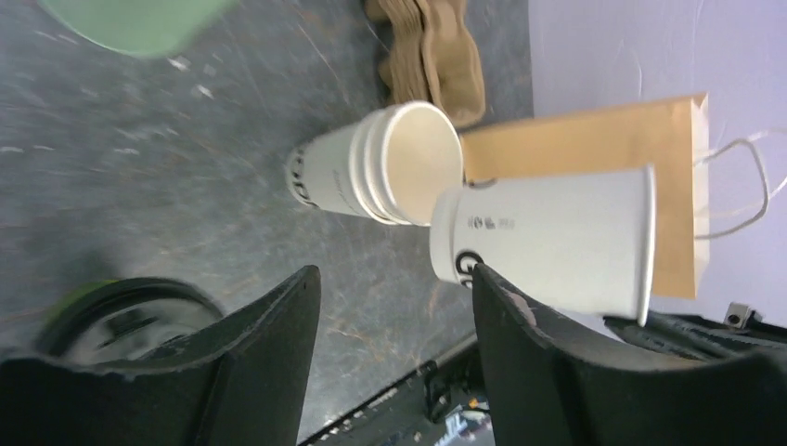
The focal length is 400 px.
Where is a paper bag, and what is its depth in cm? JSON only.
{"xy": [624, 137], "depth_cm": 42.3}
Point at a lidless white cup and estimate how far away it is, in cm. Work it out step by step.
Pixel: (559, 229)
Edges: (431, 245), (653, 245)
Size in pixels = 653 − 431 = 222 px
Actual size ≈ 11.1 cm
Depth = focal length × actual size ÷ size in pixels = 400 × 11.1 ÷ 222 = 20.0 cm
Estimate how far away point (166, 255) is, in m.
0.299
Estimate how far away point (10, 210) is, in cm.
23.7
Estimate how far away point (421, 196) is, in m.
0.289
